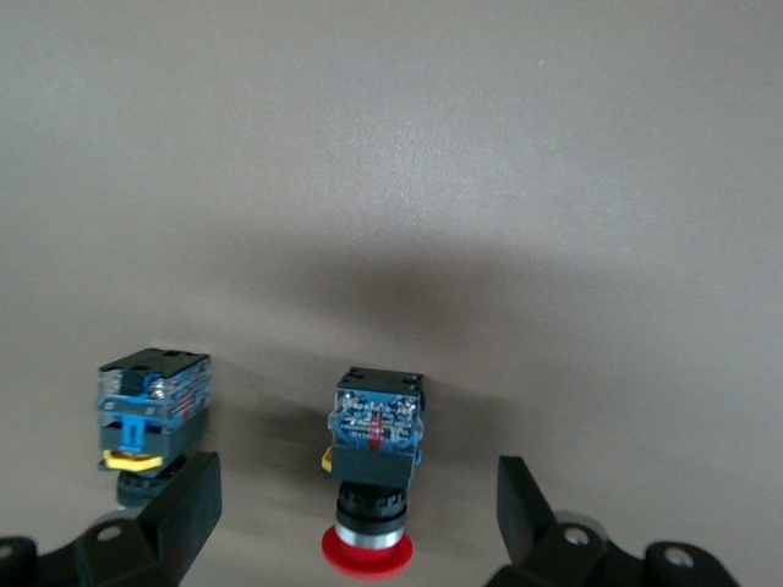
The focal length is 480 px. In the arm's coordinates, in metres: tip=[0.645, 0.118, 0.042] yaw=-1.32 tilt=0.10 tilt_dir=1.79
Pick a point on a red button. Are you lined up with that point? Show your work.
Red button: pixel (376, 471)
Where the gripper would land: (371, 443)
Gap right in the picture ≈ 0.002 m
Gap up in the picture ≈ -0.012 m
Picture right, in the arm's axes = (cos(yaw), sin(yaw)) = (cos(-1.32), sin(-1.32)) = (0.248, -0.969)
Picture up, in the arm's axes = (-sin(yaw), cos(yaw)) = (0.969, 0.248)
Move = gap right × picture right + gap up × picture up = 0.002 × (0.248, -0.969) + (-0.012) × (0.969, 0.248) = (-0.011, -0.005) m
Goal = tip + move = (0.645, 0.118) + (-0.011, -0.005) = (0.634, 0.113) m
Distance to move = √((-0.011)² + (-0.005)²) = 0.012 m
Lined up (within 0.02 m)? 0.012 < 0.02, so yes
